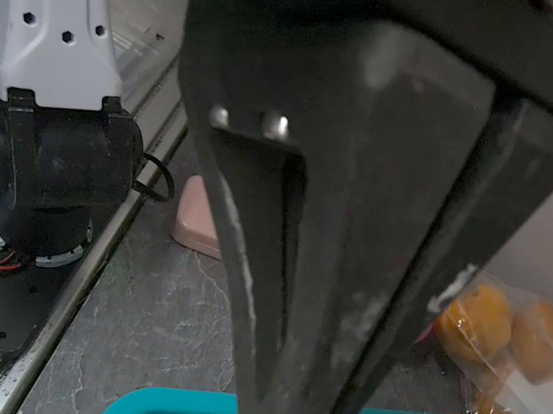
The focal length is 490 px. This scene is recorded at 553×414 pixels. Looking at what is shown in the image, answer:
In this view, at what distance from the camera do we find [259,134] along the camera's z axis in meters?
0.09

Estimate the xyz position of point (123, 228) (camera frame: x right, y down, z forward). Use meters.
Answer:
(-0.134, 0.022, 0.495)

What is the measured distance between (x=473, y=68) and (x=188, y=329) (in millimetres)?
414

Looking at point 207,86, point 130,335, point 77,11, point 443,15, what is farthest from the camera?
point 130,335

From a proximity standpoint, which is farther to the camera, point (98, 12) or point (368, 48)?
point (98, 12)

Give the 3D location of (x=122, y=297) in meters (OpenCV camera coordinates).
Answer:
(-0.125, 0.075, 0.447)

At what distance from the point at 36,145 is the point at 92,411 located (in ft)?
0.58

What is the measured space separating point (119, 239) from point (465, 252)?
0.44 meters

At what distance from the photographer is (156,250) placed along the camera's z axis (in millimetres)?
487

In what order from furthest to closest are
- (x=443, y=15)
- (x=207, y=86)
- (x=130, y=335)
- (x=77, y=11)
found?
(x=130, y=335)
(x=77, y=11)
(x=207, y=86)
(x=443, y=15)

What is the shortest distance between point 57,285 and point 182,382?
0.12 metres

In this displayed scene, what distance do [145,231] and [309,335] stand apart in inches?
17.16

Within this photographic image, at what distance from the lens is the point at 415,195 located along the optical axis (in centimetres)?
6.8

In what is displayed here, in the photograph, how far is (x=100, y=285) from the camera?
0.45 m

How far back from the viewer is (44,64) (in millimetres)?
322

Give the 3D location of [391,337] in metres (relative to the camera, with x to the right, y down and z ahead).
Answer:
(0.020, 0.021, 0.081)

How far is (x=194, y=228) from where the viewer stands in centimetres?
48.6

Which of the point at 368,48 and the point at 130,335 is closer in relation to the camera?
the point at 368,48

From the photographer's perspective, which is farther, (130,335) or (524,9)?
(130,335)

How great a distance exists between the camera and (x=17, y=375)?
1.247 feet

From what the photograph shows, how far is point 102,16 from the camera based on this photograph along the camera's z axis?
0.33 meters

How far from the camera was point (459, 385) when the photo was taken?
0.52 meters
